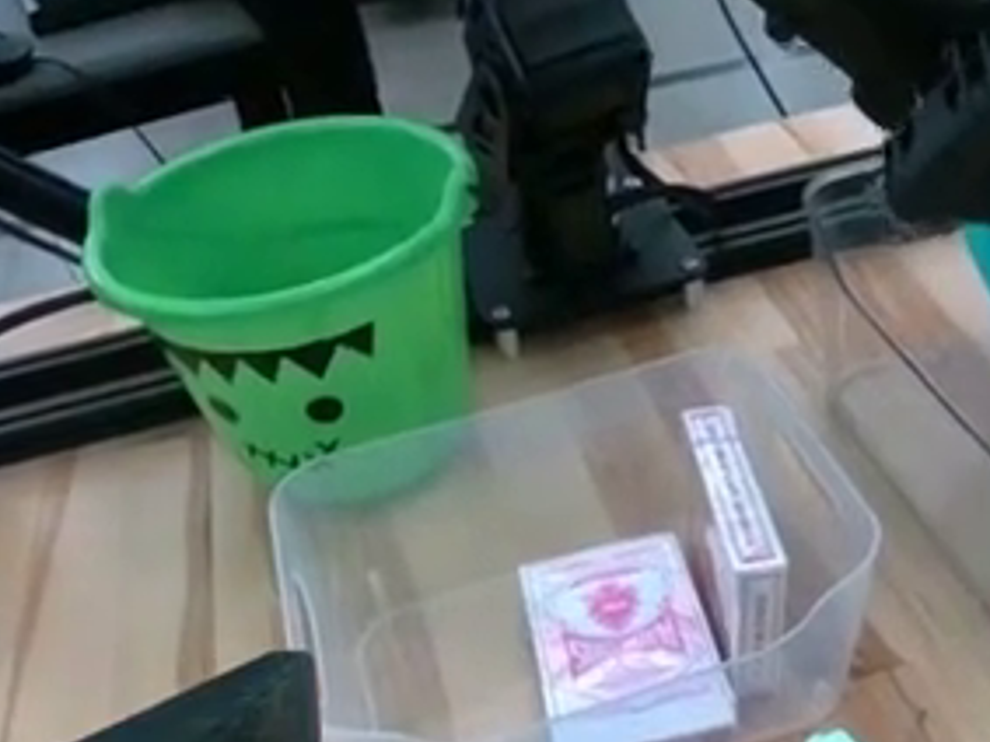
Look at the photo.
| the green plastic cup width, estimated | 0.128 m |
| the green plastic cup depth (from camera) | 0.565 m |
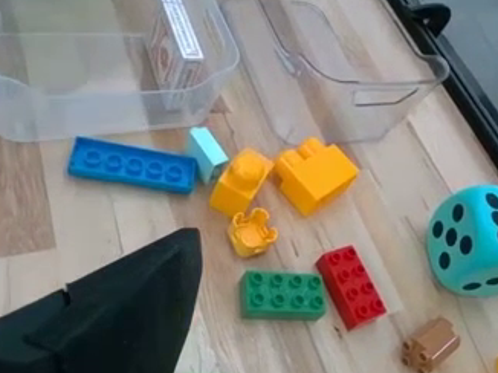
| the green brick at (280, 294) width, estimated | 0.035 m |
| the green brick at (280, 294) depth (from camera) | 0.382 m |
